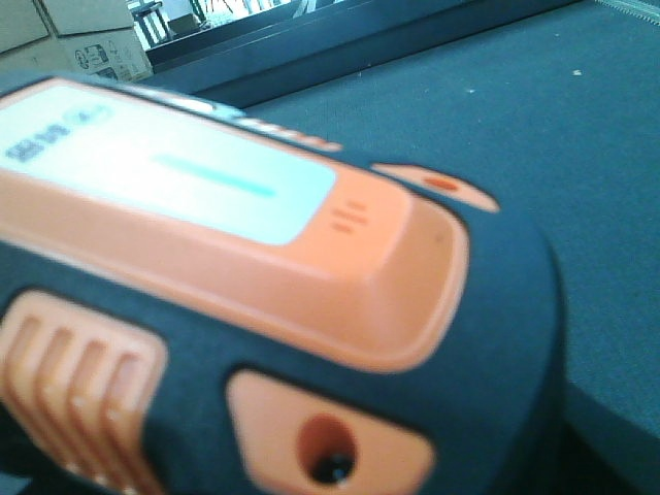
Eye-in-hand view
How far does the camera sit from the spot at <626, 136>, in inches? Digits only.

14.1

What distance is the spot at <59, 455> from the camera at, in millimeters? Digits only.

63

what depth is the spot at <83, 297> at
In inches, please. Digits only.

2.2

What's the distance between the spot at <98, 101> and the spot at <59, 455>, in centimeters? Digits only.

5.0

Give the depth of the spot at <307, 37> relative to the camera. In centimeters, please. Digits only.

63.9

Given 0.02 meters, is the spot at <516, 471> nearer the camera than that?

No

